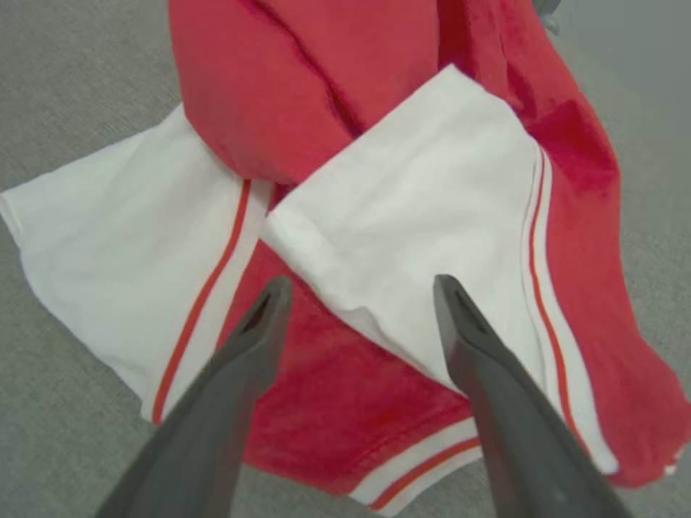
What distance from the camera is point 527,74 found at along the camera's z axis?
16.7 cm

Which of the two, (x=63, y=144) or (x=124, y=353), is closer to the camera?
(x=124, y=353)

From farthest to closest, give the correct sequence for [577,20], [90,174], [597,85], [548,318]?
[577,20] → [597,85] → [90,174] → [548,318]

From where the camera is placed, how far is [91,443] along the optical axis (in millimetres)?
138

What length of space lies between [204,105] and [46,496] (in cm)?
16.1

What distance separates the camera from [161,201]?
153mm

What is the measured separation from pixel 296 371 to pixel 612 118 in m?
0.27

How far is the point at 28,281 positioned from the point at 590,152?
0.879ft

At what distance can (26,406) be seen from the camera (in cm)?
14.0

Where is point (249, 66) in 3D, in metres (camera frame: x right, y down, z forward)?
(-0.031, -0.062, 0.113)

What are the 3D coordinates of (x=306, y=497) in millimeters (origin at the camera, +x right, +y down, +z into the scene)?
(-15, 93, 138)

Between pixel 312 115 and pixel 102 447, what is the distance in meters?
0.15

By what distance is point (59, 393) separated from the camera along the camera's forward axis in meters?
0.14

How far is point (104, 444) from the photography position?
138 millimetres

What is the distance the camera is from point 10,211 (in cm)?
15.6

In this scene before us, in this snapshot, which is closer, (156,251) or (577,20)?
(156,251)

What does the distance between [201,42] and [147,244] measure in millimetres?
83

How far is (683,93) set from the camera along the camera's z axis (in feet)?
1.52

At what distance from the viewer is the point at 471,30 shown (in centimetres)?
15.8

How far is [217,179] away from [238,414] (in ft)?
0.38

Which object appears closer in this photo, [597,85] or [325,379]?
[325,379]

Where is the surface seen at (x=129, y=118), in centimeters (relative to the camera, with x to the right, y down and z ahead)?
(-11.0, -7.2, 17.9)

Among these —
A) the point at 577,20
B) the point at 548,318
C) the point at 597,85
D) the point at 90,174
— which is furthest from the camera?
the point at 577,20
